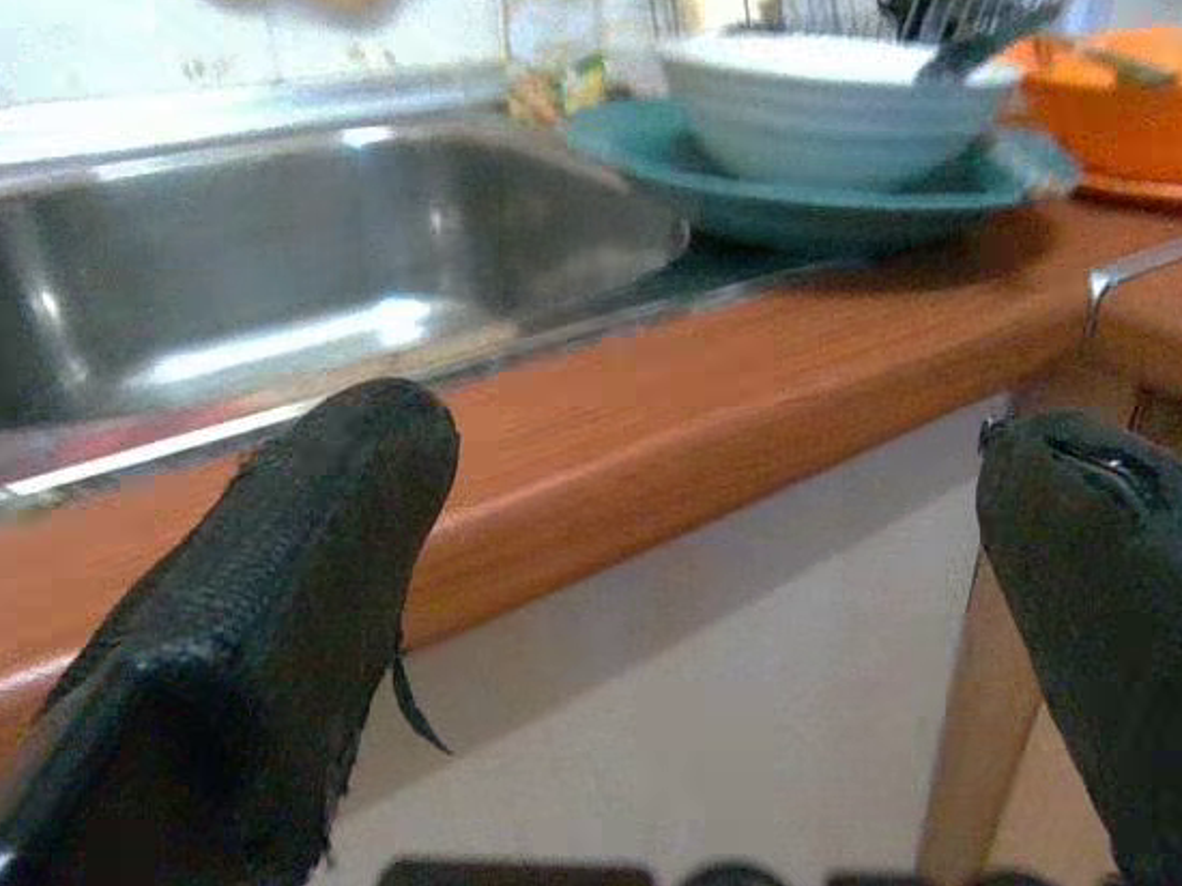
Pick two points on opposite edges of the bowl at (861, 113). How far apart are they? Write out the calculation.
True size ≈ 12.9 cm
Edge pixels: (678, 99), (991, 124)
Size in the image = √((991 - 678)² + (124 - 99)²) = 314 px
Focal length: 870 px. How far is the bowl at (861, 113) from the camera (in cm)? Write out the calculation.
Distance = focal length × true size / size in the image = 870 × 12.9 / 314 = 35.7 cm
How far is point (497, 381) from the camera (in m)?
0.277
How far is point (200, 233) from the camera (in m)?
0.580
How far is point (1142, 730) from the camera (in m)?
0.070
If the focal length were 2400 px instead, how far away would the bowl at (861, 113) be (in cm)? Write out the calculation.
Distance = focal length × true size / size in the image = 2400 × 12.9 / 314 = 98.6 cm
